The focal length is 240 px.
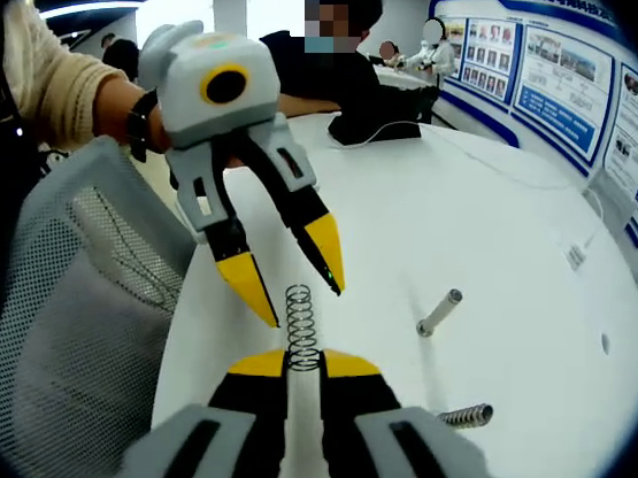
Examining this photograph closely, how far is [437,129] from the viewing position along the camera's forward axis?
580 millimetres

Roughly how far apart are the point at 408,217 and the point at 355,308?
14.9 centimetres

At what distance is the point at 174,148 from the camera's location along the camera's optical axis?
0.421 ft

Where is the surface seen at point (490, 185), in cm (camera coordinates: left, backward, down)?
(-33.8, -38.0, -10.3)

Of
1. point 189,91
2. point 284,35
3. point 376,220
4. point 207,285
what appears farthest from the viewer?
point 284,35

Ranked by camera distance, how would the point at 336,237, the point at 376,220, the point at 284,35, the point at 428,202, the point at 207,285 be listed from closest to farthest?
the point at 336,237 < the point at 207,285 < the point at 376,220 < the point at 428,202 < the point at 284,35

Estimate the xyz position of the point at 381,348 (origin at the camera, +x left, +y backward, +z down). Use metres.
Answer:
(-0.051, -0.176, 0.088)

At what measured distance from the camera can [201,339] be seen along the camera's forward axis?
0.559ft

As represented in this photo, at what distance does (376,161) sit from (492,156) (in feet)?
1.284

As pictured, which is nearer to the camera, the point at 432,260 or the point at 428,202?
the point at 432,260

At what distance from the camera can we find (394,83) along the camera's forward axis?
61.28 inches

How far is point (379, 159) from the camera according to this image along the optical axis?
40.1cm

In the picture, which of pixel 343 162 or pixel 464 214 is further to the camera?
pixel 343 162

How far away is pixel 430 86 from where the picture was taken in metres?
1.591

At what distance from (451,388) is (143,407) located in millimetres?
284

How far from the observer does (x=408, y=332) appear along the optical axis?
0.187m

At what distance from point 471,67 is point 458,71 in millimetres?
348

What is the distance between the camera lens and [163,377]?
141 millimetres

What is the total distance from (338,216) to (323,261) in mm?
150

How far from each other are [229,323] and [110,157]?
0.188 m

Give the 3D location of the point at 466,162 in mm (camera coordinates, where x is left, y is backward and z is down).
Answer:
(-323, -439, -164)

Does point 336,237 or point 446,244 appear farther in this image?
point 446,244

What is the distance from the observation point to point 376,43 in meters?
3.000
